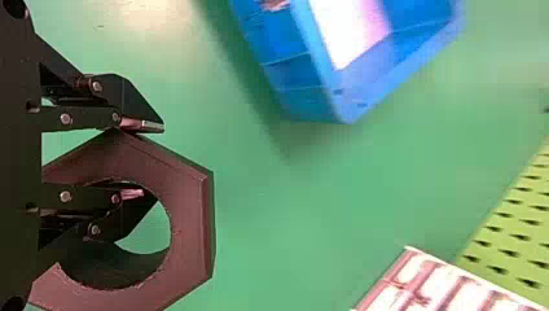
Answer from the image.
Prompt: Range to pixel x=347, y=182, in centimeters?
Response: 42.8 cm

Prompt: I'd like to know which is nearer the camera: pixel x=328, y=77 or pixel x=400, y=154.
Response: pixel x=328, y=77

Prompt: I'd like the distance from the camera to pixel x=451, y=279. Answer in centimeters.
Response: 43.6 cm

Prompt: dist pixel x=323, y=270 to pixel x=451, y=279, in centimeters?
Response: 20.5 cm

